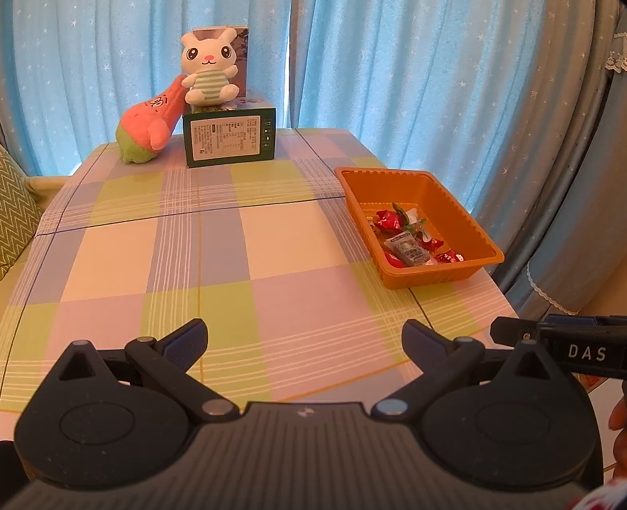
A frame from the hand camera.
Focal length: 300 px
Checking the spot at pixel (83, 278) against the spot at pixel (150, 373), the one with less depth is the spot at pixel (150, 373).
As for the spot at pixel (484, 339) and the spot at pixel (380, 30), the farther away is the spot at pixel (380, 30).
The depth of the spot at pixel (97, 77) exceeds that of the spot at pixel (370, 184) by fifteen centimetres.
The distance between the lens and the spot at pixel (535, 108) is eighty-four centimetres.
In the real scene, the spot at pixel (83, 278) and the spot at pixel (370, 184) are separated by fifty-three centimetres, point to point.
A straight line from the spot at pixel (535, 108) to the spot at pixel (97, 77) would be one hundred sixty-seven centimetres long.
